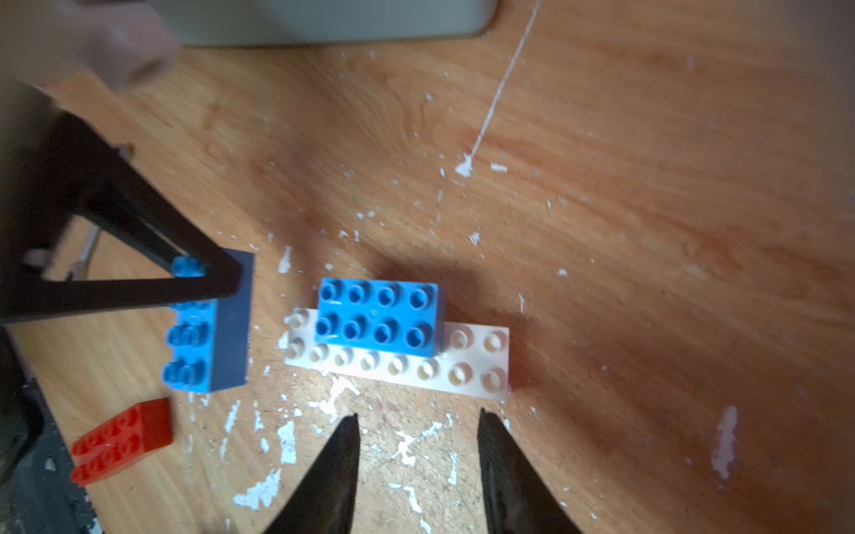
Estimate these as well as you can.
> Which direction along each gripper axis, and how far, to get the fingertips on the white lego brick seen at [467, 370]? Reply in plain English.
The hand-frame displacement from the fingertips to the white lego brick seen at [467, 370] is 2.3 cm to the right, 2.5 cm down and 4.9 cm forward.
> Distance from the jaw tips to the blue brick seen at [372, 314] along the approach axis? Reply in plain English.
The remaining forward travel before the fingers are even with the blue brick seen at [372, 314] is 6.0 cm.
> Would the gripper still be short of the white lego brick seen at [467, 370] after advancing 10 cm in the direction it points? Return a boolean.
False
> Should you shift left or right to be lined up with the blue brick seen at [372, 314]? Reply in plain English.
Aligning the TCP with the blue brick seen at [372, 314] requires a shift to the left.
